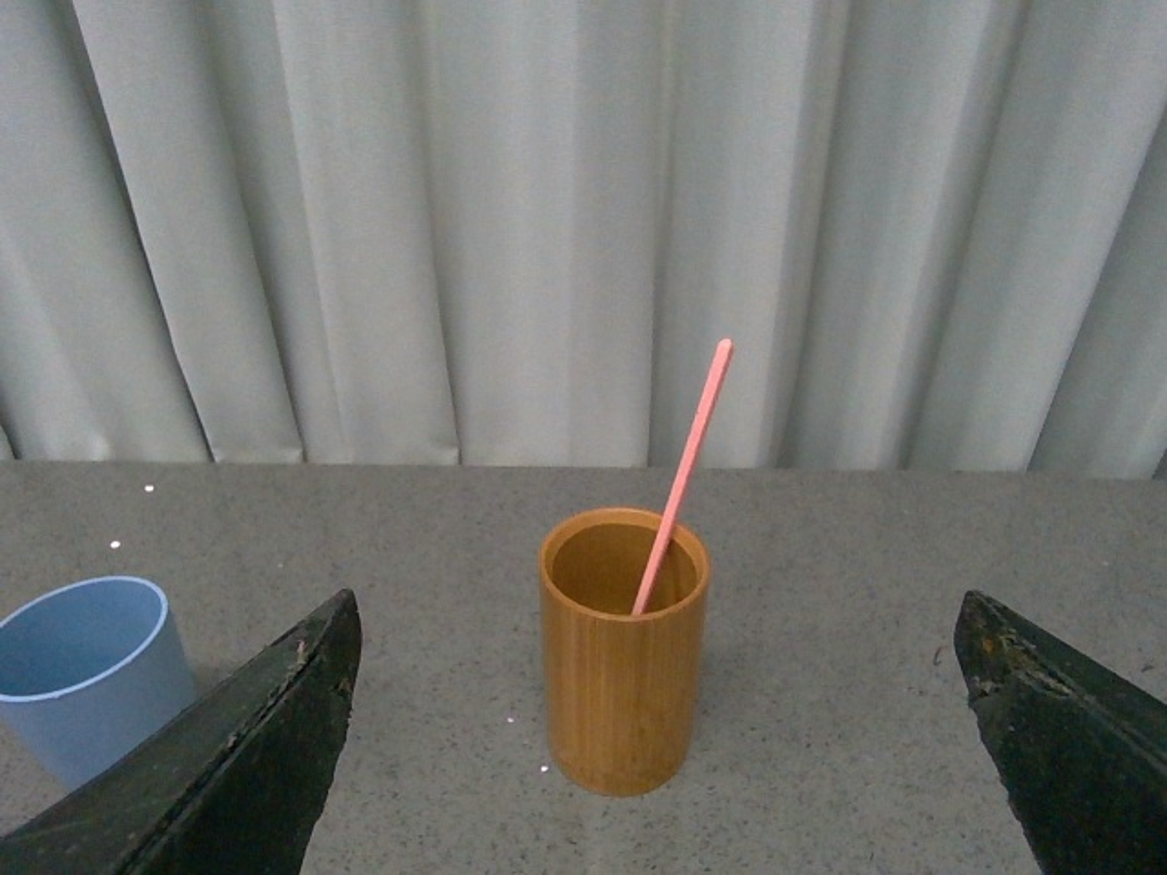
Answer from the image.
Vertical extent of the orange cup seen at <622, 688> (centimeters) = 12.7
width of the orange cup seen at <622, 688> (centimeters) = 7.5
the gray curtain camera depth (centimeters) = 55.8
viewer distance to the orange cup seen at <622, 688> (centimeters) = 33.7
